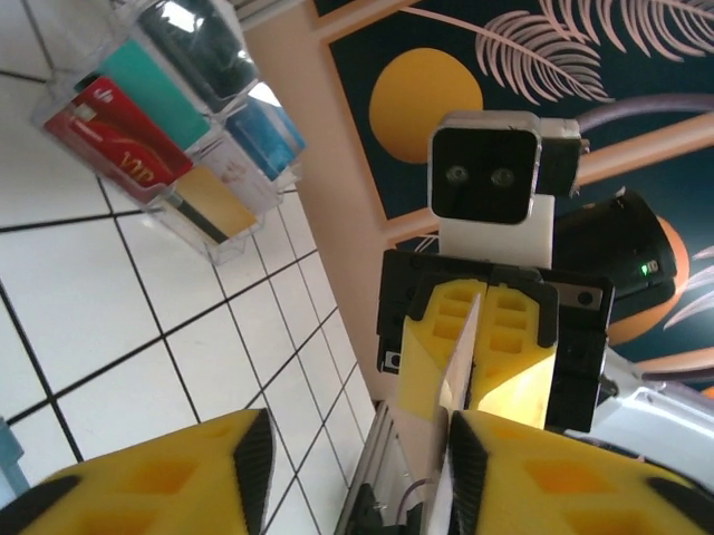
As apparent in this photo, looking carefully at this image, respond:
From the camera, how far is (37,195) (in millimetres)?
276

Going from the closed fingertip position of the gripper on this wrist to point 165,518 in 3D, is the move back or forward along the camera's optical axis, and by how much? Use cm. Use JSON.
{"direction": "back", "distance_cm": 3.8}

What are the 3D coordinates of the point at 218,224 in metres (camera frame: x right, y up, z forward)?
(-0.129, 0.043, 0.414)

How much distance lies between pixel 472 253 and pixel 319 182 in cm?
59.3

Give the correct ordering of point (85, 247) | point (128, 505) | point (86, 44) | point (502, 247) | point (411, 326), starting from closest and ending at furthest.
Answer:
point (128, 505)
point (411, 326)
point (502, 247)
point (85, 247)
point (86, 44)

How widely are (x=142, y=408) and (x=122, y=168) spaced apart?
0.583 feet

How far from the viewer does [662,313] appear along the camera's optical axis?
68.3 centimetres

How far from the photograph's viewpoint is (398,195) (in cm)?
74.4

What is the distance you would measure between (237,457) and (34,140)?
310mm

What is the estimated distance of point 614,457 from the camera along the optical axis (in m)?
0.069

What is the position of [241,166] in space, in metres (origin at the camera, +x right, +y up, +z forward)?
(-0.102, 0.093, 0.395)

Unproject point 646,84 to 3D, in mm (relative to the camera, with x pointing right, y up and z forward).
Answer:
(422, 270, 633)

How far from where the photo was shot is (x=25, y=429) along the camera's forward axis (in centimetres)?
23.2

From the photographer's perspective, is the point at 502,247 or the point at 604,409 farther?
the point at 604,409

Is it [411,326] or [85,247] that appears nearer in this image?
[411,326]

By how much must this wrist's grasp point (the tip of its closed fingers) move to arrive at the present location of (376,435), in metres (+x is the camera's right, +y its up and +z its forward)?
(0.033, -0.232, 0.616)

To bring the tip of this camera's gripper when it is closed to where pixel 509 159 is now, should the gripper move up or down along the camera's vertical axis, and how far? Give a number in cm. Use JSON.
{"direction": "up", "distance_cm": 7.7}

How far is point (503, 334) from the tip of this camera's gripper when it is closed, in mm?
73

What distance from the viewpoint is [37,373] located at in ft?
0.805

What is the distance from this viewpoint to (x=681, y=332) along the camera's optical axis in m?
0.680

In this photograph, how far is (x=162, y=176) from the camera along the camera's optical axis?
353 millimetres

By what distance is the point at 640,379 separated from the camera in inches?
12.86

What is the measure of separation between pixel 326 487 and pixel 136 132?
0.428 metres

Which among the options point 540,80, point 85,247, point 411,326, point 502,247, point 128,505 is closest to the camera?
point 128,505

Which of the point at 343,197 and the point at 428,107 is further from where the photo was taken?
the point at 343,197

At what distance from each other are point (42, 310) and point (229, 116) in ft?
0.698

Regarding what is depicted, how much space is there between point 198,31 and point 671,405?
44.9 centimetres
